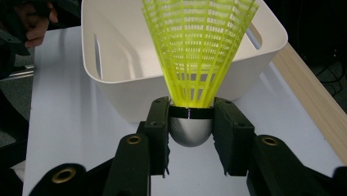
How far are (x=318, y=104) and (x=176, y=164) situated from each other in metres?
0.33

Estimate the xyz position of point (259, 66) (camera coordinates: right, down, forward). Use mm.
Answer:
(119, -43, 244)

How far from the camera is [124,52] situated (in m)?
0.38

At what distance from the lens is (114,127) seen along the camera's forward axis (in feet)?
1.04

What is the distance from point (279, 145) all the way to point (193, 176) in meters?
0.24

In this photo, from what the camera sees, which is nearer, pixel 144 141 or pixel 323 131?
pixel 144 141

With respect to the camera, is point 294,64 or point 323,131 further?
point 294,64

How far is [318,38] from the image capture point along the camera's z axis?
1.23 metres

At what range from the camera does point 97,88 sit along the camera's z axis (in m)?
0.35

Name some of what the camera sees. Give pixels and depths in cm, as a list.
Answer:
- yellow shuttlecock (192, 61): 7.4 cm

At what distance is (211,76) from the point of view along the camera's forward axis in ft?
0.26

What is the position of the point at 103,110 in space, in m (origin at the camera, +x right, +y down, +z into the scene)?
(-0.130, 0.024, 0.333)

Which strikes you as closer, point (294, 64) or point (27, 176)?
point (27, 176)

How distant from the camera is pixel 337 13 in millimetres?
1083

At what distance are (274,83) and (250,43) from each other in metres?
0.12

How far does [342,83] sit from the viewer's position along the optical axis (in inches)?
51.46

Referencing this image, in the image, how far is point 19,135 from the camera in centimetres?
49.2

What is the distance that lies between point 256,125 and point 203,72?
0.964 feet
